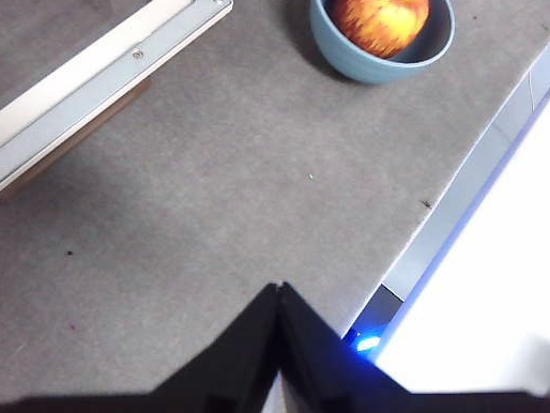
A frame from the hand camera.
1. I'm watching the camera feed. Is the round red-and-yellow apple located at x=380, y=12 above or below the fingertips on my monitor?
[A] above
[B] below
[A]
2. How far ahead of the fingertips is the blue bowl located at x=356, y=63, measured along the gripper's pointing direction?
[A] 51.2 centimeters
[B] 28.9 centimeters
[B]
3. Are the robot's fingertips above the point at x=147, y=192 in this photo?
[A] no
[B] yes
[A]
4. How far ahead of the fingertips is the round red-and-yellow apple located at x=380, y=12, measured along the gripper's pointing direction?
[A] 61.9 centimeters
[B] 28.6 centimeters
[B]
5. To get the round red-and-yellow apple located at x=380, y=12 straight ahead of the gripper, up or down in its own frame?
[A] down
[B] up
[B]
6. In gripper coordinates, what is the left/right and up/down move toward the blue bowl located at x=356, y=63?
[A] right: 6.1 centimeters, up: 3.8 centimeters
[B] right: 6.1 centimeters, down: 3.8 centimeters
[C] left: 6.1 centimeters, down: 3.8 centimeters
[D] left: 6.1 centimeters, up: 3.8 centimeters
[A]
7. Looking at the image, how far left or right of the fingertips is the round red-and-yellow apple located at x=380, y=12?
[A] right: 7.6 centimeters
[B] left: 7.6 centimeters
[A]
